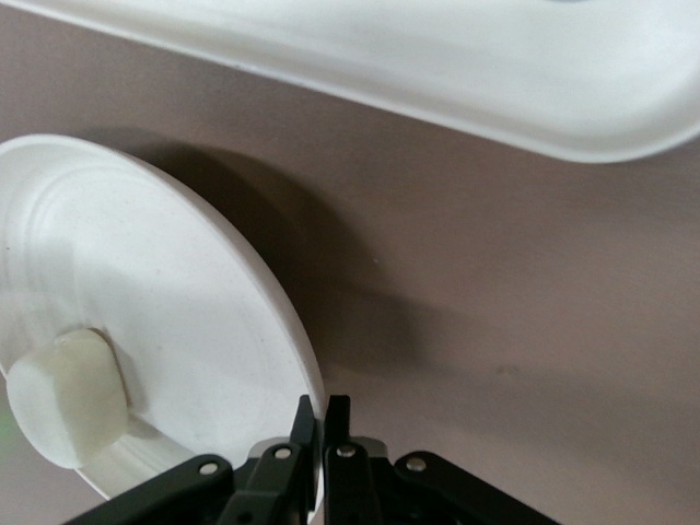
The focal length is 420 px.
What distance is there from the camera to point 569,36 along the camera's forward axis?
11.2 centimetres

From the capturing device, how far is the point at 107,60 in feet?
0.558

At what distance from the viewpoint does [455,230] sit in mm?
147

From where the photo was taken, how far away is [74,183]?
178 mm

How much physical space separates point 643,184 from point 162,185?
14.9 cm

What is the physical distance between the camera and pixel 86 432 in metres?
0.209

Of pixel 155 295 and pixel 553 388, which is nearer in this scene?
pixel 553 388

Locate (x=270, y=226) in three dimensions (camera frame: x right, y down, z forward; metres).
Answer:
(-0.034, -0.015, 0.175)

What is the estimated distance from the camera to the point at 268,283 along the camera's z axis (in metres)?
0.147

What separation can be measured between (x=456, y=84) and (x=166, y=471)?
5.29 inches

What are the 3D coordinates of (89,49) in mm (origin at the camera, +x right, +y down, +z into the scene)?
(-108, -88, 171)

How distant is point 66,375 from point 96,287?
4.4 centimetres

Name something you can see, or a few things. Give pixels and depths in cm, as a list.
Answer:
- bun (68, 399): 20.0 cm

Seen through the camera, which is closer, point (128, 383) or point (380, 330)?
point (380, 330)

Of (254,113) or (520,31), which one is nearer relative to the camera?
(520,31)

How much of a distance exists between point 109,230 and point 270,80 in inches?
3.96

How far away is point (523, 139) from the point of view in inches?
4.80

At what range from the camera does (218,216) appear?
146 mm
